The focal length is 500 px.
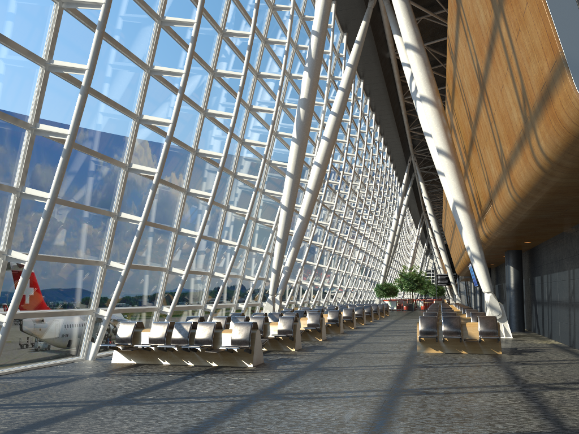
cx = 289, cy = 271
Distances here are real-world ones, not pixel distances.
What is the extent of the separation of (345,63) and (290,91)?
5.74 metres

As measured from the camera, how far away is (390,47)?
1036 inches

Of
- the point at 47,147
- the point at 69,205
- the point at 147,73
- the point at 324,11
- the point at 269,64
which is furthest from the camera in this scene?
the point at 269,64

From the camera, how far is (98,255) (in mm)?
11026

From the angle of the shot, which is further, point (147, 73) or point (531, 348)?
point (531, 348)

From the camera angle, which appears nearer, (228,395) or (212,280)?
(228,395)

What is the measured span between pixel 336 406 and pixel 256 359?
4021 millimetres

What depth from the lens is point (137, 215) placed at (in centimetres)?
1203

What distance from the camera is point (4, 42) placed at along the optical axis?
304 inches

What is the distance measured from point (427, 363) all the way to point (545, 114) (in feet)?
17.7

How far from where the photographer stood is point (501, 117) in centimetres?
868

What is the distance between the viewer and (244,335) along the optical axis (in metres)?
9.94

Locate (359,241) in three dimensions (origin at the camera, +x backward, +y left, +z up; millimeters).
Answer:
(-41359, -5841, 2497)

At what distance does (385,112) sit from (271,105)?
18534 millimetres

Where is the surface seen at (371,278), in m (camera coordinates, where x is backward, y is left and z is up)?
(-47.09, -7.72, -0.68)

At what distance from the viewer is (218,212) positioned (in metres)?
16.0

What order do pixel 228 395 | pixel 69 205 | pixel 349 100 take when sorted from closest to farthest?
pixel 228 395, pixel 69 205, pixel 349 100

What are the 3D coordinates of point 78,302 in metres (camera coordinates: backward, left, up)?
(-10.74, 4.55, -0.67)

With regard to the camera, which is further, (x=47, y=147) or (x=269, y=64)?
(x=269, y=64)

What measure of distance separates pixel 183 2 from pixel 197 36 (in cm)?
172

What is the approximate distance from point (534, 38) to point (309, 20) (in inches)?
578

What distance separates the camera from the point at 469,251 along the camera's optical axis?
17.3 metres

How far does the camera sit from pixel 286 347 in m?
12.8
